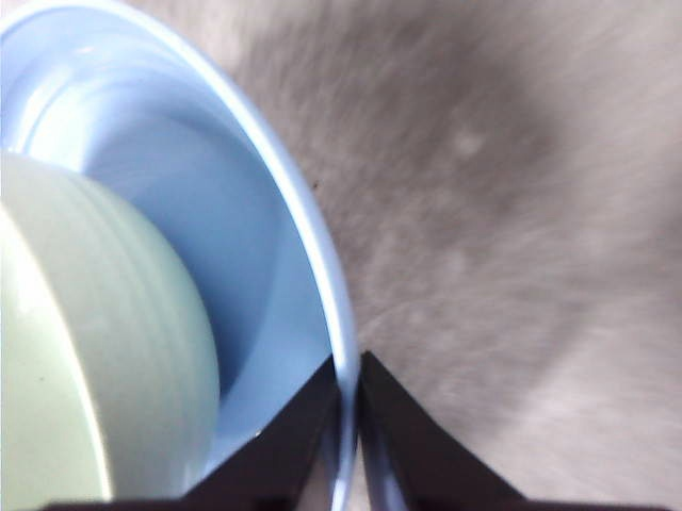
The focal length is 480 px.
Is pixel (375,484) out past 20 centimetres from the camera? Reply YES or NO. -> NO.
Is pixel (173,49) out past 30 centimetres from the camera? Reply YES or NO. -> NO.
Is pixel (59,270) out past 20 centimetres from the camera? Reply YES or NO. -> NO.
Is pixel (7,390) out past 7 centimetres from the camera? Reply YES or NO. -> YES.
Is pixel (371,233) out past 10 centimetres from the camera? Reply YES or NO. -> YES.
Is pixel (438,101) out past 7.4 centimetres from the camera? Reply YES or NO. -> YES.
